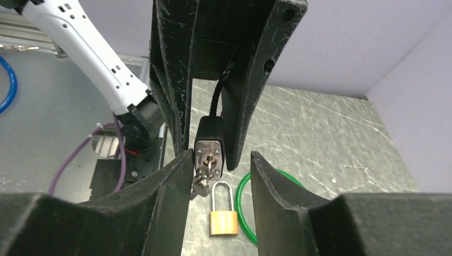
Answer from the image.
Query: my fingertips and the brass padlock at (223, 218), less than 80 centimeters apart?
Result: yes
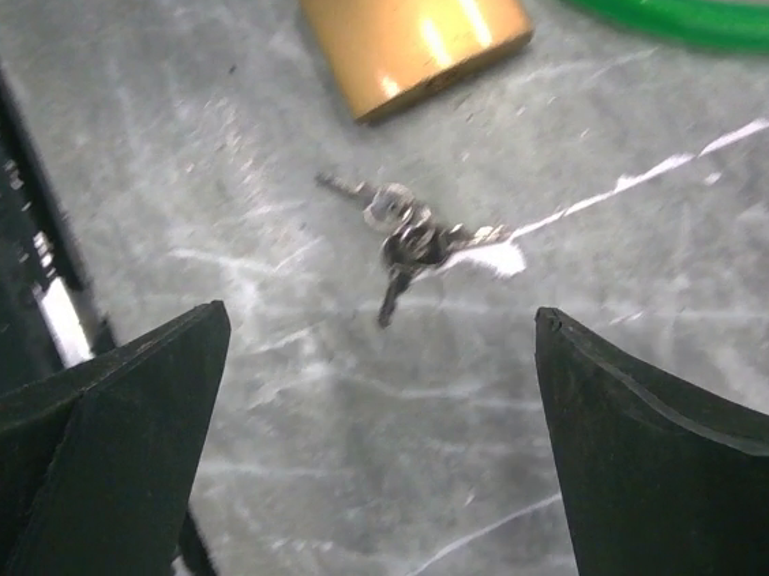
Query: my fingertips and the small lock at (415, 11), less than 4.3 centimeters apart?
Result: no
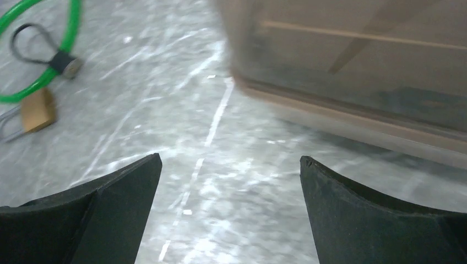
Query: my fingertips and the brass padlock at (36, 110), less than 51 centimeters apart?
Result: yes
